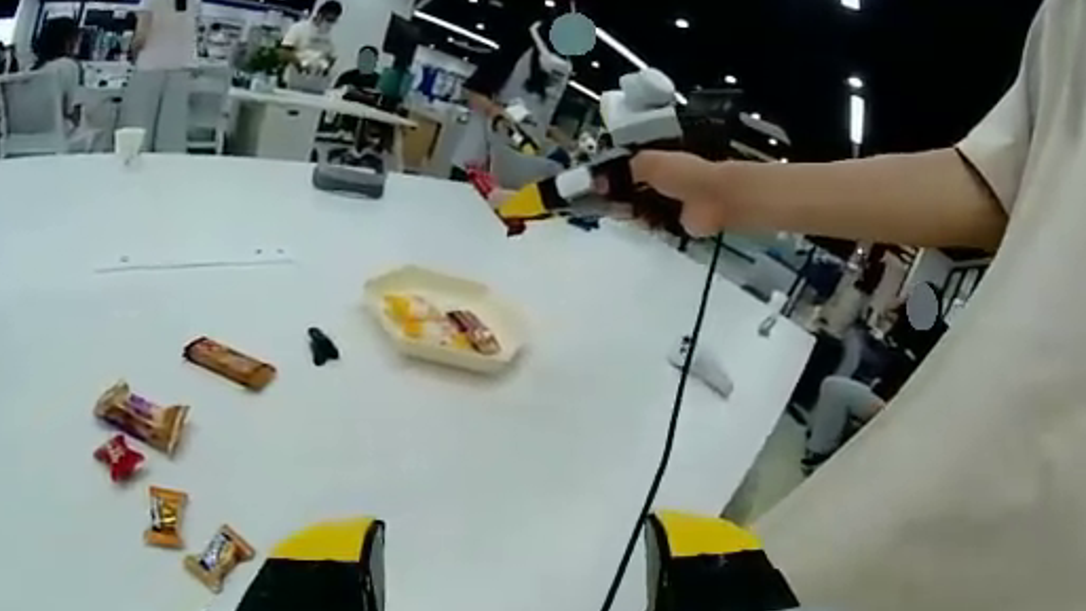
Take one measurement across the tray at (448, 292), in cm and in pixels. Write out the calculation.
Physical size ≈ 20.5 cm
Edges: (363, 298), (525, 339)
Size in the image = √((525 - 363)² + (339 - 298)²) = 167 px
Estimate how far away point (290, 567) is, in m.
0.077
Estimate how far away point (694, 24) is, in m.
3.861
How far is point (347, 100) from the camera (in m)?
3.365
